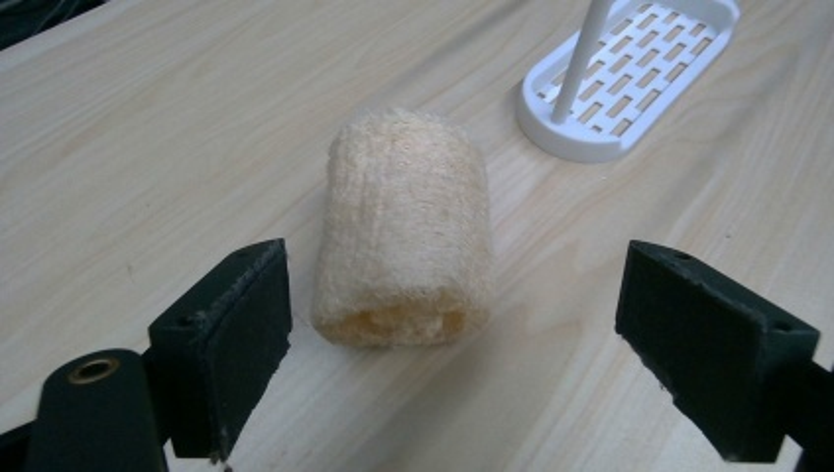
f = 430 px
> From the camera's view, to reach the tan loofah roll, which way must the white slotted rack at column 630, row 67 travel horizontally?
left
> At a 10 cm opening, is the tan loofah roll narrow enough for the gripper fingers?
Yes.
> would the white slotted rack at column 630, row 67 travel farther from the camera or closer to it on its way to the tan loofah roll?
closer
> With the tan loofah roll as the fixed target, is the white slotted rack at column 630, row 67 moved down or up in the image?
down
